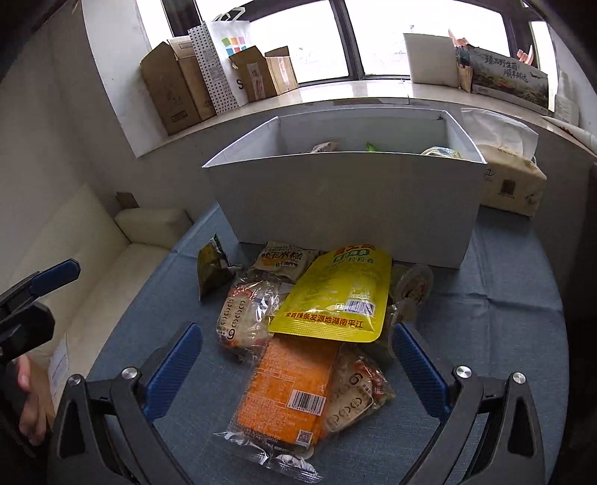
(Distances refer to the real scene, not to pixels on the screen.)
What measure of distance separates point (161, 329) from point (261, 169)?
222 mm

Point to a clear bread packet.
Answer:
[246, 317]

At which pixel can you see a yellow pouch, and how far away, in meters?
(336, 299), 0.166 meters

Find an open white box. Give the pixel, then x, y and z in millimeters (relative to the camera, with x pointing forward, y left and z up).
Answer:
(347,209), at (206, -49, 45)

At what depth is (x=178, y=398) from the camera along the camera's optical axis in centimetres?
17.5

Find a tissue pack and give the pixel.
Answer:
(511, 183)

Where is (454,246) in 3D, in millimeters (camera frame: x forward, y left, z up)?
(181, -154, 11)

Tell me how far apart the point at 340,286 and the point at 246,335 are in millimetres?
92

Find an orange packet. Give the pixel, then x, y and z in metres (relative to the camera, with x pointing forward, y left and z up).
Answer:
(291, 388), at (0.138, 0.002, -0.088)

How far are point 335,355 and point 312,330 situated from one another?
0.026 meters

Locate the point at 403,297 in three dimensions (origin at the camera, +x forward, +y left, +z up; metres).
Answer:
(0.169, -0.088, -0.032)

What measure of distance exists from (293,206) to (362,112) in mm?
214

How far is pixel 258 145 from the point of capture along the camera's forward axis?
327 mm

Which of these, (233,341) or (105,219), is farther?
(105,219)

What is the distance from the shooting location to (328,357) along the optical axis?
15.1cm

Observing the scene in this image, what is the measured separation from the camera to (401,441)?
0.113 m

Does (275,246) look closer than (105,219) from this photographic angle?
Yes

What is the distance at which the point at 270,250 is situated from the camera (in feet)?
0.857

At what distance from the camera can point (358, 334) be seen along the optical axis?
13.8 centimetres

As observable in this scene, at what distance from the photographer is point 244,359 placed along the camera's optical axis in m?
0.192

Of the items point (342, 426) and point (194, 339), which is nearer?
point (194, 339)

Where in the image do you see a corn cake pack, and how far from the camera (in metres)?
(284, 259), 0.244 metres

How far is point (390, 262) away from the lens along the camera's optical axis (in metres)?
0.197
